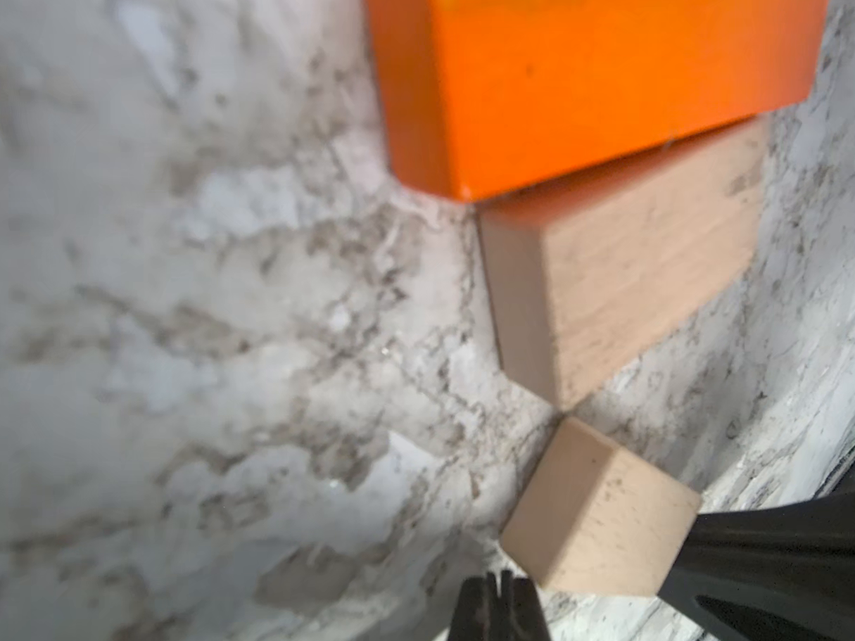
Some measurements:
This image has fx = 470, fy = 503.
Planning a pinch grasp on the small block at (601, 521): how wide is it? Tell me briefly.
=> Close to 2.8 centimetres.
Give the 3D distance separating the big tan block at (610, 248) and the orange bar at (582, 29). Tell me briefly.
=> Roughly 2.7 centimetres in a straight line.
